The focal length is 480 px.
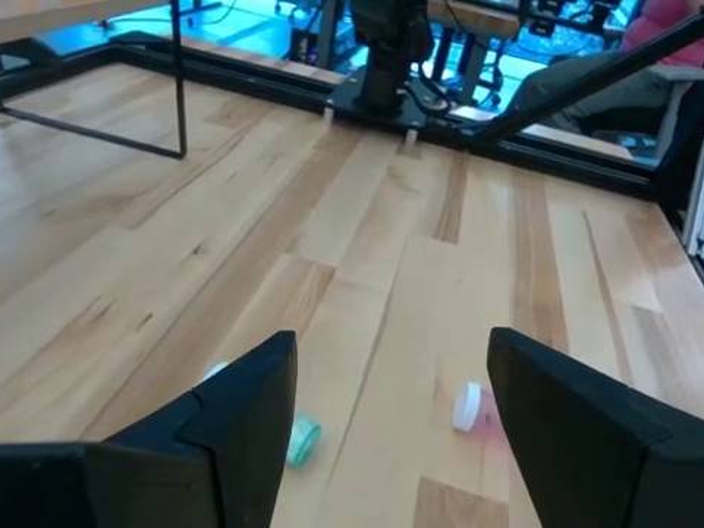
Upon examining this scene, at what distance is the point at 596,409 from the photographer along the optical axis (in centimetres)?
6.7

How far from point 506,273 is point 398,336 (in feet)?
0.441

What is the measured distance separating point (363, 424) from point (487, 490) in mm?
72

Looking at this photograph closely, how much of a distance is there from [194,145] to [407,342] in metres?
0.314

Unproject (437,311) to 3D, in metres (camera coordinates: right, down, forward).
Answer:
(0.062, 0.035, 0.345)

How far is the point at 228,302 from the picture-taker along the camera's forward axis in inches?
12.42

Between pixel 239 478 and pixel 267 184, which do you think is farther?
pixel 267 184

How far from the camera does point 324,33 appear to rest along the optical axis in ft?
5.833

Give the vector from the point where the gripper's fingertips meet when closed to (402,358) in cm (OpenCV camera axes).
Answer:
(2.3, 4.0, 19.4)

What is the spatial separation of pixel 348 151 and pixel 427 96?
0.175 metres

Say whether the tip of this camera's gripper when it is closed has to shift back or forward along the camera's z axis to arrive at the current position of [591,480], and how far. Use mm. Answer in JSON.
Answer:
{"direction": "back", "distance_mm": 41}

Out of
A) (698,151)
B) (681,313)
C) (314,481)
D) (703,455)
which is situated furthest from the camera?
(698,151)

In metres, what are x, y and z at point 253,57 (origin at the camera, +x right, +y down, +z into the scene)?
(-0.153, -0.318, 0.733)

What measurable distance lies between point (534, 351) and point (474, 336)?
248 mm

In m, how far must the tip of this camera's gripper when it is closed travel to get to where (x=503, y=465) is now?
0.184

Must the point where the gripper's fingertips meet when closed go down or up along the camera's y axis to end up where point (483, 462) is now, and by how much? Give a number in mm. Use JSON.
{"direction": "down", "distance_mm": 86}

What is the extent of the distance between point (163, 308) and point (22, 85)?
393 mm

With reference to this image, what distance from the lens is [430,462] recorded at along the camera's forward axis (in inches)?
9.75

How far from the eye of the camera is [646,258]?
458 millimetres

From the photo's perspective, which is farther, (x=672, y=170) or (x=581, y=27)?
(x=581, y=27)

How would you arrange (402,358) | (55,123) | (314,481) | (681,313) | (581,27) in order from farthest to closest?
1. (581,27)
2. (55,123)
3. (681,313)
4. (402,358)
5. (314,481)

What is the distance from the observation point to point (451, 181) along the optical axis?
0.522 m

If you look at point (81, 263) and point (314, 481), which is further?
point (81, 263)

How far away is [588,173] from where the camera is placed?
57.2 centimetres

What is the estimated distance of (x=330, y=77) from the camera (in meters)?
0.712

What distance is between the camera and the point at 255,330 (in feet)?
0.986

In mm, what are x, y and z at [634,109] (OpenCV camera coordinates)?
(1054, -577, 1769)
